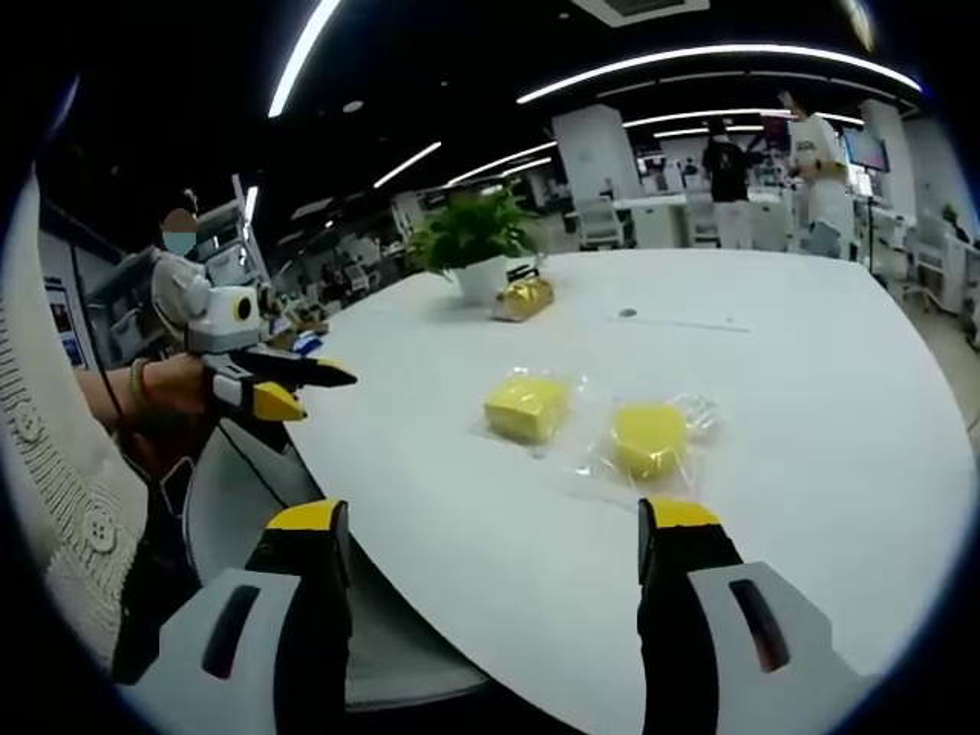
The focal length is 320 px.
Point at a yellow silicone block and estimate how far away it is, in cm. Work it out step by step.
Pixel: (525, 409)
Edge pixels: (484, 405), (565, 413)
Span in the image = sqrt((565 - 484)**2 + (413 - 405)**2) = 81 px
Physical span ~ 10.1 cm
Depth = focal length * physical span / span in the image = 320 * 10.1 / 81 = 39.9 cm
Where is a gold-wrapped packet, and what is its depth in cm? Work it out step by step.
Pixel: (525, 297)
Edge pixels: (493, 317), (548, 283)
Span in the image = sqrt((548 - 493)**2 + (317 - 283)**2) = 65 px
Physical span ~ 15.7 cm
Depth = focal length * physical span / span in the image = 320 * 15.7 / 65 = 77.3 cm
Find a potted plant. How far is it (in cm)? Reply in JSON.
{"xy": [470, 238], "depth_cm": 79.6}
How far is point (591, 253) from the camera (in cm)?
118.5
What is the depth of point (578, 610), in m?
0.185
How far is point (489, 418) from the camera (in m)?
0.414
